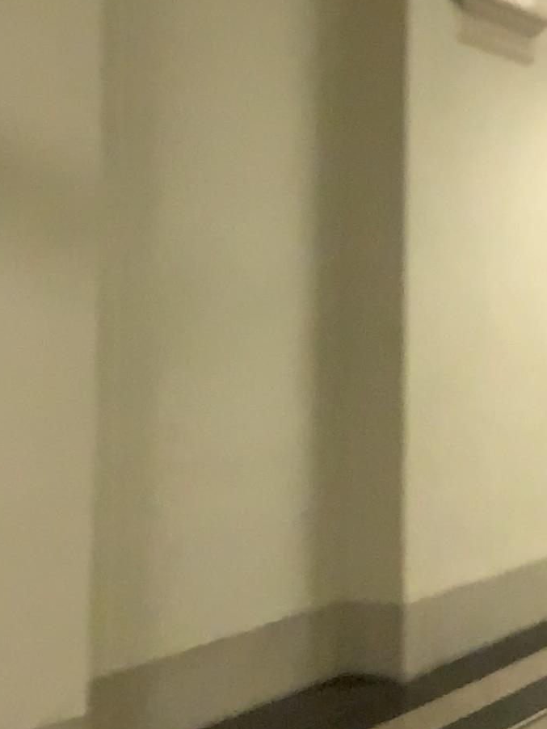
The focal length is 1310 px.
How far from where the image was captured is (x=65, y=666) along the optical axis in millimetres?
4063

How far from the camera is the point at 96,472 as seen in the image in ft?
14.8

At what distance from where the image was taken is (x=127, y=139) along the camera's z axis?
4623 millimetres

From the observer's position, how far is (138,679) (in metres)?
4.73

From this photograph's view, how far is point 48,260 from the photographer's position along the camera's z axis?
3956mm

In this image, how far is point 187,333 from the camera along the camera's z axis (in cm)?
487

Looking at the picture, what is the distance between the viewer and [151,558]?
476 centimetres

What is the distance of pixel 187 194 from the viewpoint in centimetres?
483

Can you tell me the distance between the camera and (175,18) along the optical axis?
472cm

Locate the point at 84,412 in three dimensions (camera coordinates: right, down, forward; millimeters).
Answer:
(-586, 145, 4117)
